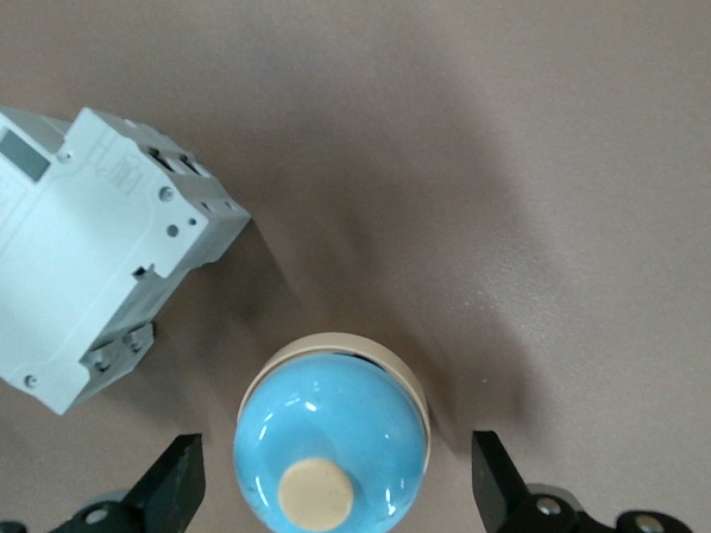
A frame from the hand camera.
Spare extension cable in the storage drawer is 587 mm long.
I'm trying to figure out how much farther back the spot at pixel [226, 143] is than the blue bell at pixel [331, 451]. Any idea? 3.0 cm
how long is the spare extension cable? 587 mm
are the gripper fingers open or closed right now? open
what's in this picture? A shiny blue dome with a cream rim and cream button sits between two black gripper fingers, with a white boxy plastic device to the left on a plain beige-grey surface.
